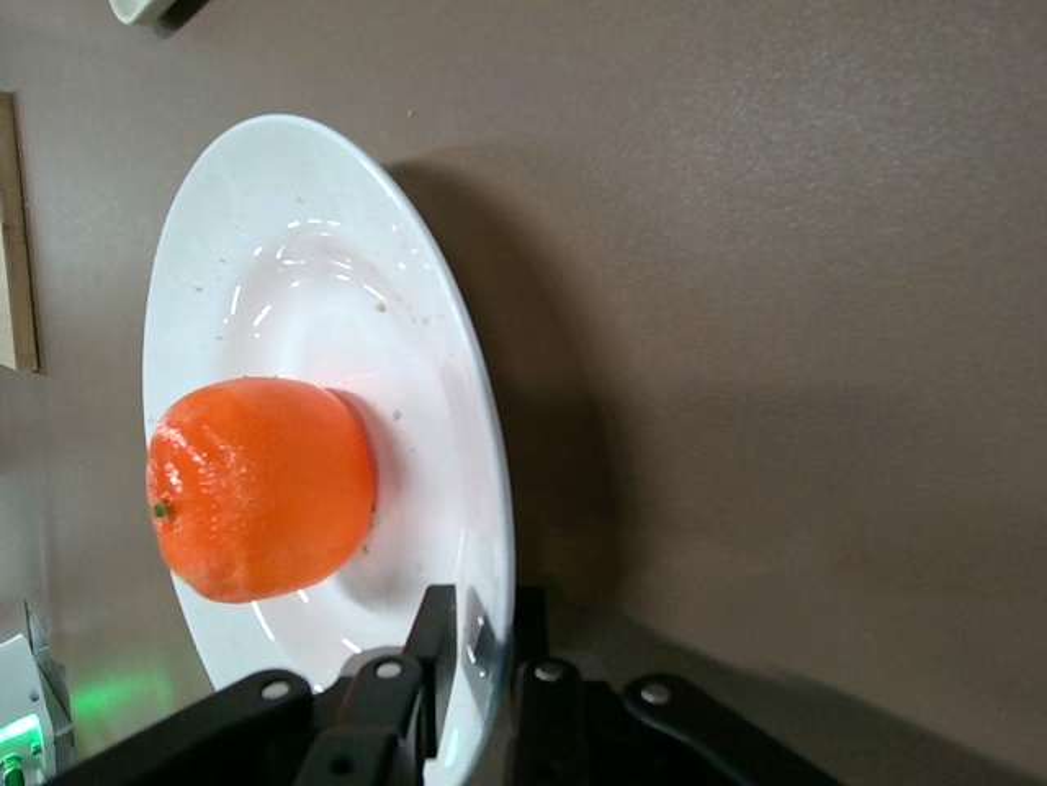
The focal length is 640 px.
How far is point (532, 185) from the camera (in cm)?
16.6
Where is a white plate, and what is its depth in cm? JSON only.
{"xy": [300, 269], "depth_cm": 22.2}
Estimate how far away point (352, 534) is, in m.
0.200
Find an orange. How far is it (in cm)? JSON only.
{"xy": [259, 474], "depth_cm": 17.7}
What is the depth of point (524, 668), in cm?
12.0
